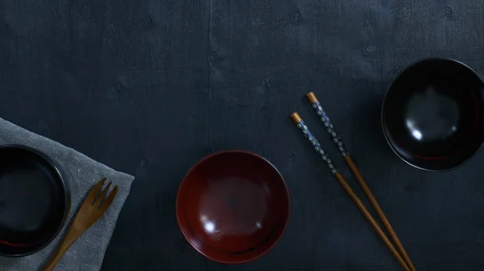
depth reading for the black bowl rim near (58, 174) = 1008 mm
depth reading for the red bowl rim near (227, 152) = 1020 mm
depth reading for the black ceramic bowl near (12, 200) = 1019 mm
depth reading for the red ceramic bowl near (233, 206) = 1046 mm
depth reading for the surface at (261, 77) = 1061 mm
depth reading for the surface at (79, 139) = 1062 mm
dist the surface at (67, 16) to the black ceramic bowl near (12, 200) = 206 mm
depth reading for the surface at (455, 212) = 1064 mm
